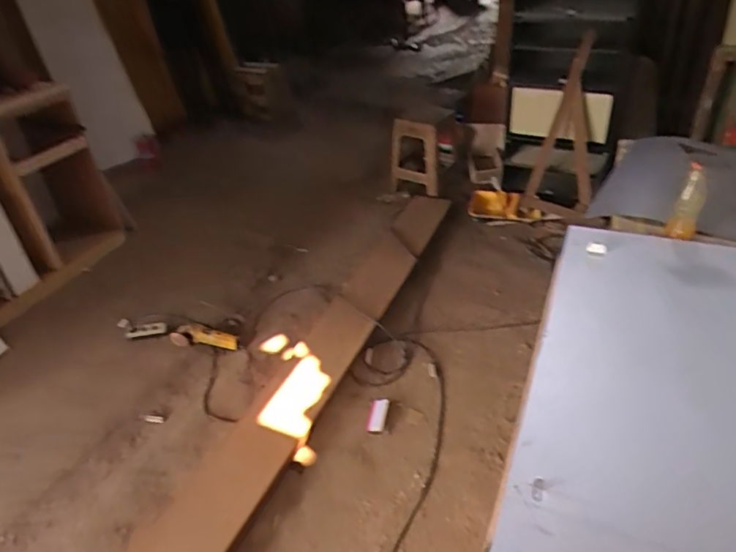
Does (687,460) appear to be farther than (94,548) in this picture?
No

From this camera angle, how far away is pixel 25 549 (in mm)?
1667

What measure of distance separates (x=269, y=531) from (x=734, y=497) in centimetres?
131.6

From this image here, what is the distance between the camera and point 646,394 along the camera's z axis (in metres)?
0.850

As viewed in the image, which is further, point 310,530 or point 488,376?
point 488,376

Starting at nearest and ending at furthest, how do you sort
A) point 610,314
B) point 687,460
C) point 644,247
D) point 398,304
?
point 687,460
point 610,314
point 644,247
point 398,304

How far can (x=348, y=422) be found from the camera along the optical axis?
77.22 inches

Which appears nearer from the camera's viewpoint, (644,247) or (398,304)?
(644,247)

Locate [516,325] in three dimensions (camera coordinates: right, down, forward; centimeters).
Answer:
(66.1, 22.0, 229.8)

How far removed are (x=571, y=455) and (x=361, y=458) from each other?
1.172 meters

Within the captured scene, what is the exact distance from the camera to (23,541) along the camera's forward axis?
1686 mm

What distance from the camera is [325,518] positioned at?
164.7cm

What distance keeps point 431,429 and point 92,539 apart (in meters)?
1.187

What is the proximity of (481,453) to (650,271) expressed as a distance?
0.919 m

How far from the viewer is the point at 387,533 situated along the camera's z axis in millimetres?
1594

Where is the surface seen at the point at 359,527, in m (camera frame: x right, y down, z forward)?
(-0.026, 0.788, 1.614)

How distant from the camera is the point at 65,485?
6.064ft

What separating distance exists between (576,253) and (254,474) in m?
1.285

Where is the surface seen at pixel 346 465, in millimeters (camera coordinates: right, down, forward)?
(-76, 662, 1804)

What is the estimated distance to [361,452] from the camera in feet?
6.075

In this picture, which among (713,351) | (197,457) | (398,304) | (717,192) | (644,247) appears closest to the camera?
(713,351)

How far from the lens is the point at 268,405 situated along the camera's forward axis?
200.7 cm

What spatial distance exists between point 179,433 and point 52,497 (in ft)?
1.490
